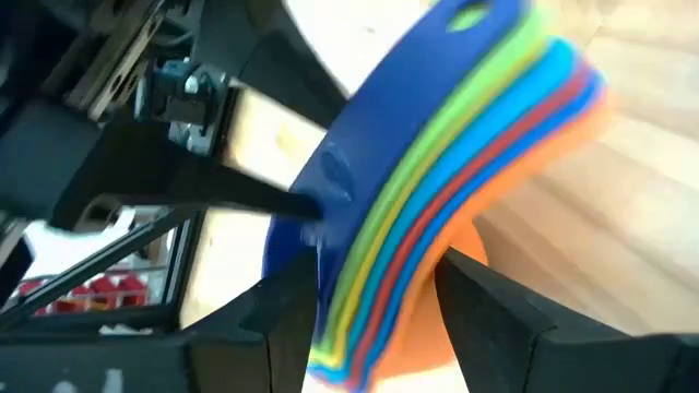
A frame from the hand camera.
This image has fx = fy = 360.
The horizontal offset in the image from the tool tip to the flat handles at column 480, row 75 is 0.02 m to the right.
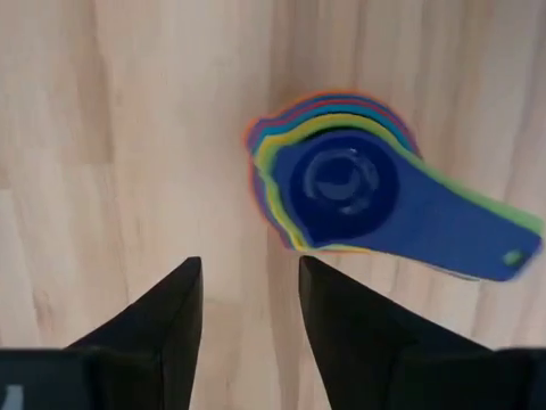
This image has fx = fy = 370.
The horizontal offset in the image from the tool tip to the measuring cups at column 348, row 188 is 0.05 m to the right.
